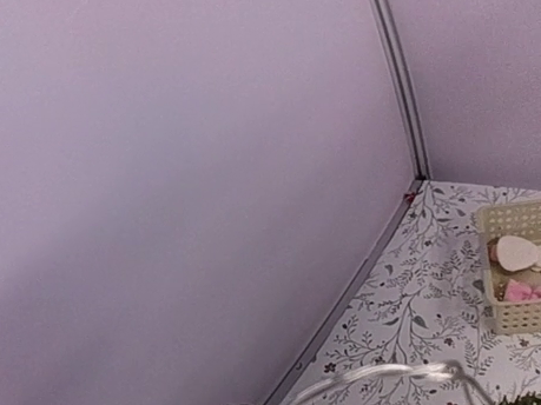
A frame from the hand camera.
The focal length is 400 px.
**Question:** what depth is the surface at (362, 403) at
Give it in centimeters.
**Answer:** 49.8 centimeters.

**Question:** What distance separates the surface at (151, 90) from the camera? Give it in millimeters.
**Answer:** 383 millimeters.

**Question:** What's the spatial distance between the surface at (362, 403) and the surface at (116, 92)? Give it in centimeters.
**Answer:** 49.2 centimeters.

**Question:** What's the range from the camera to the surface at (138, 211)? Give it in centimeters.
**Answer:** 38.5 centimeters.

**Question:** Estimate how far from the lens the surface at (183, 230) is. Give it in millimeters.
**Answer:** 429 millimeters.

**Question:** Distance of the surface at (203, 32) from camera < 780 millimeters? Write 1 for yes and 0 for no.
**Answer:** 1

